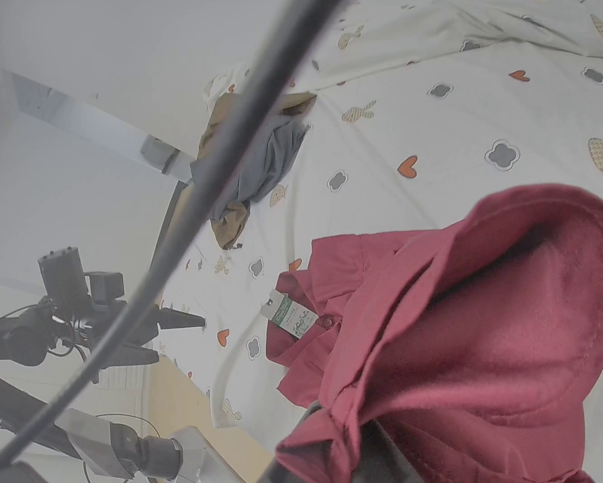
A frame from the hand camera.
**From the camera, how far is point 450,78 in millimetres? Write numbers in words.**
Three hundred forty-six millimetres.

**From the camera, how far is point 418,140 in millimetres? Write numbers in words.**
Three hundred forty-eight millimetres.

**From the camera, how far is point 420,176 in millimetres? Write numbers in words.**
Three hundred twenty-two millimetres.

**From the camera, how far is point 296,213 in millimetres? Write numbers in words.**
Four hundred ninety-three millimetres.

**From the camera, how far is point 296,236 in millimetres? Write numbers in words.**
Four hundred sixty-seven millimetres.

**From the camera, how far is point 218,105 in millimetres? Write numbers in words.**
Six hundred seventy-nine millimetres.

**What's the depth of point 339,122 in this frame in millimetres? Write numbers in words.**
Five hundred nine millimetres.

